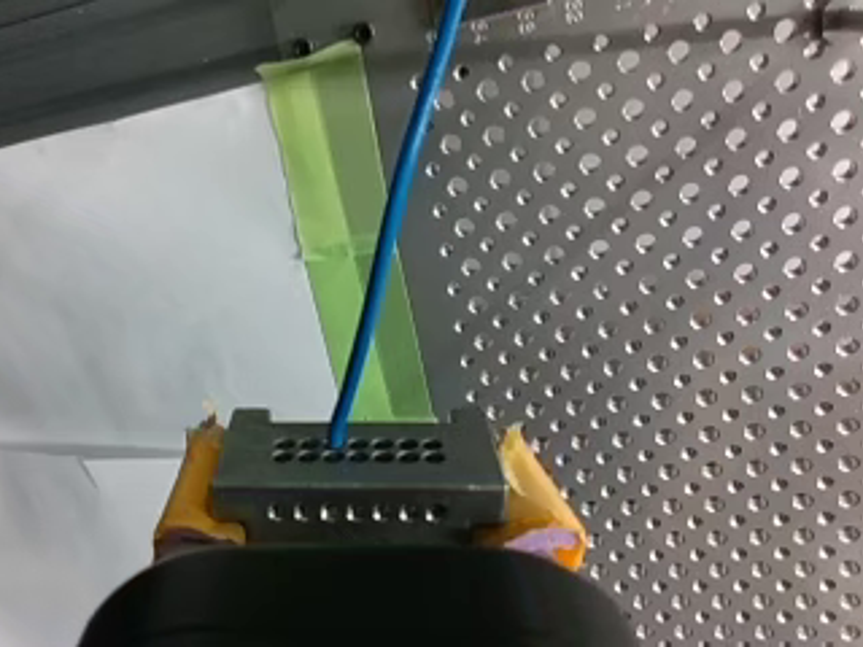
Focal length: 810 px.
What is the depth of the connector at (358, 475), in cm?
11.4
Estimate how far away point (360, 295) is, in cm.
41.8
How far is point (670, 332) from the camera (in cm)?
38.3
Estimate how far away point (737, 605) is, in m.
0.429
